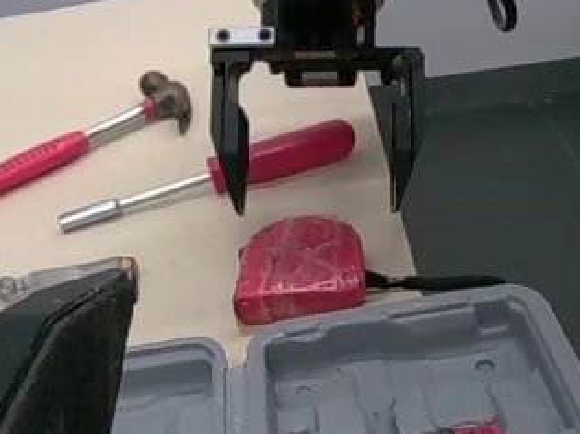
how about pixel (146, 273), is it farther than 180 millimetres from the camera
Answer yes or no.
Yes
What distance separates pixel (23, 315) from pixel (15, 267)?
334 millimetres
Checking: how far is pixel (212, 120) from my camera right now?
342 millimetres
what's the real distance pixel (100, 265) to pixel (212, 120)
93 millimetres
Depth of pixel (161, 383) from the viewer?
293 millimetres
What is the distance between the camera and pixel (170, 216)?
405 millimetres
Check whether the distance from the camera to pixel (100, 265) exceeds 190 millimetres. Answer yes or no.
Yes
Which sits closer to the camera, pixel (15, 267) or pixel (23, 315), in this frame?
Pixel (23, 315)
